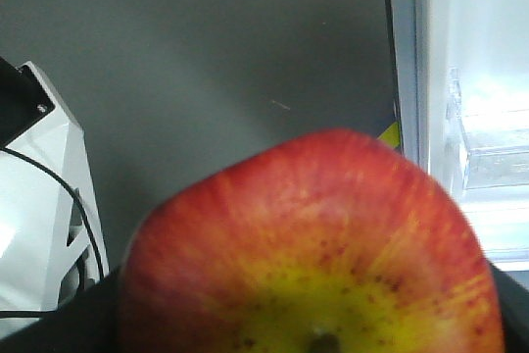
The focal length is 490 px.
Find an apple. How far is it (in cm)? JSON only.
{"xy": [316, 271], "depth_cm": 8.0}
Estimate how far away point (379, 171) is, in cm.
8.5
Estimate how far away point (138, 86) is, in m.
1.501
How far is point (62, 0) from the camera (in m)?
1.785
